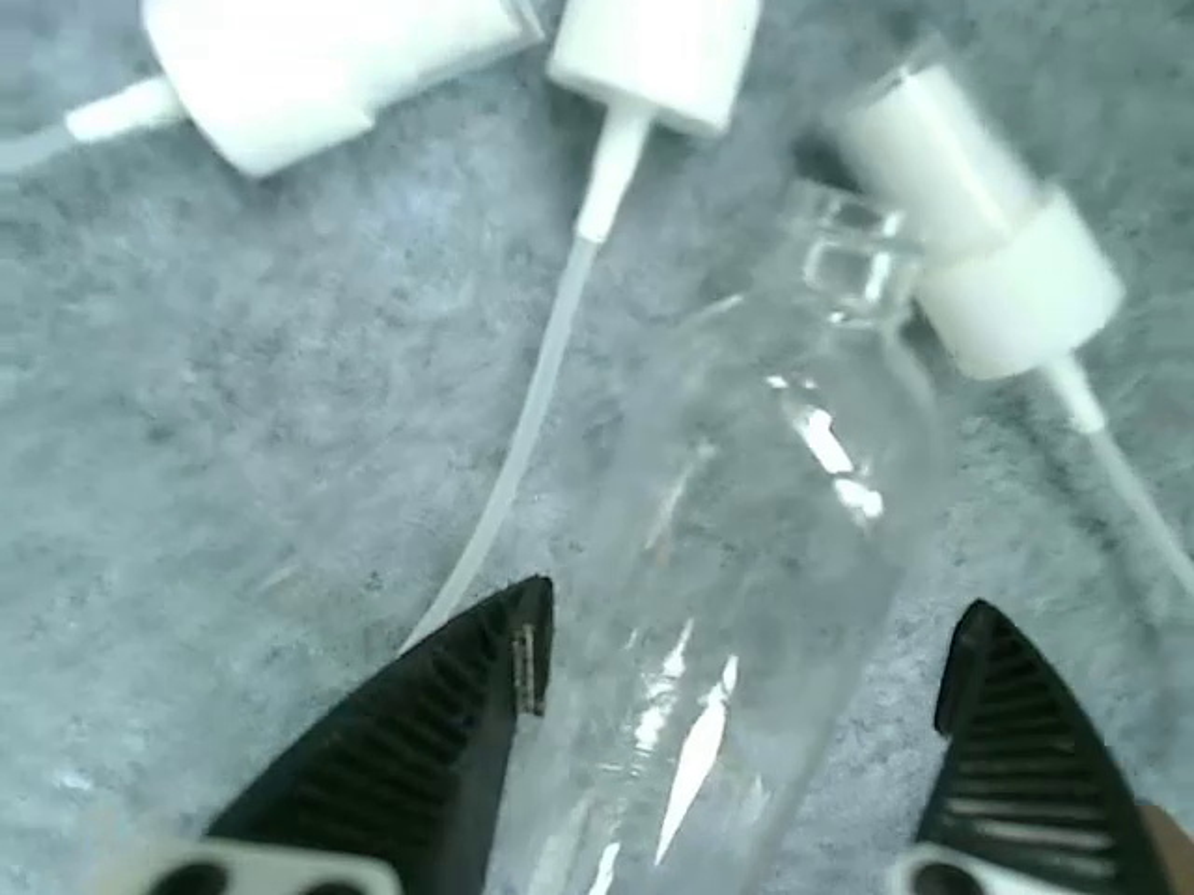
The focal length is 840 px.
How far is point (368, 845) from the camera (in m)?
0.080
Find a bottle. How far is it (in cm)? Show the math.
Location: (765, 511)
Endpoints: (595, 515), (882, 619)
Size in the image = √((882 − 595)² + (619 − 515)²) = 305 px
Physical size ≈ 5.6 cm
Depth = focal length × physical size ÷ size in the image = 840 × 5.6 ÷ 305 = 15.4 cm
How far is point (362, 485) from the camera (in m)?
0.137
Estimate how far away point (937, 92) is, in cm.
10.6
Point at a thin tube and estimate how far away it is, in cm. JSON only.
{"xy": [553, 336], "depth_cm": 13.0}
